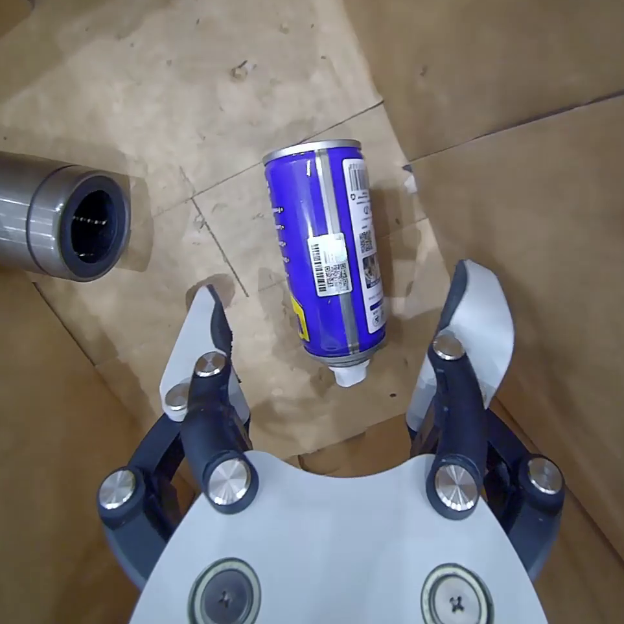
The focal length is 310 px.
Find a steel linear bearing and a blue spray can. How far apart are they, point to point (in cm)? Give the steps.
Steel linear bearing: pixel (41, 220), depth ≈ 11.8 cm
Blue spray can: pixel (329, 252), depth ≈ 11.7 cm
Difference across the image ≈ 11.0 cm
Depth difference = 11.8 − 11.7 = 0.1 cm
Total distance = √(difference across the image² + depth difference²) = √(11.0² + 0.1²) = 11.0 cm
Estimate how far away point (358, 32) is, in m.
0.138
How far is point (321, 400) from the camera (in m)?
0.196
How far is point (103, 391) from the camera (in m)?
0.192
